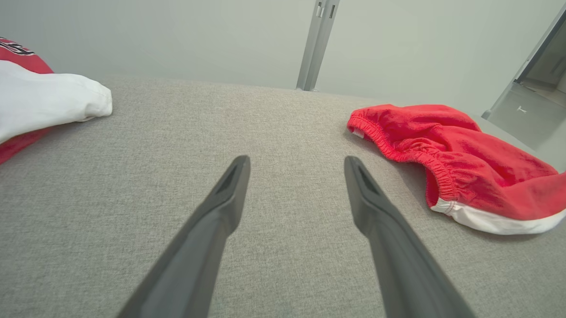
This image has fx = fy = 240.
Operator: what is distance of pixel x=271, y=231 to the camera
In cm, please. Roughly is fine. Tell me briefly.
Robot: Pixel x=271, y=231 sits 20 centimeters from the camera.
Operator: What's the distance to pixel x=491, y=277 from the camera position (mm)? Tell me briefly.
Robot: The z-distance from the camera to pixel x=491, y=277 is 214 millimeters.
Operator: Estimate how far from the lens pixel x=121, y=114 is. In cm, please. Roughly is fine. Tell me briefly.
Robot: Along the camera's viewing axis, pixel x=121, y=114 is 28 centimeters out.
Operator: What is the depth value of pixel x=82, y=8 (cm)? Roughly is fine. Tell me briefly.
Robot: Looking through the camera, pixel x=82, y=8 is about 53 centimeters away.
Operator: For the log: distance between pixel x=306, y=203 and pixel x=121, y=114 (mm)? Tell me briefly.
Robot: In the real scene, pixel x=306, y=203 and pixel x=121, y=114 are separated by 246 millimeters, point to point.
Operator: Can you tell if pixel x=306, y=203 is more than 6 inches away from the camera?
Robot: yes
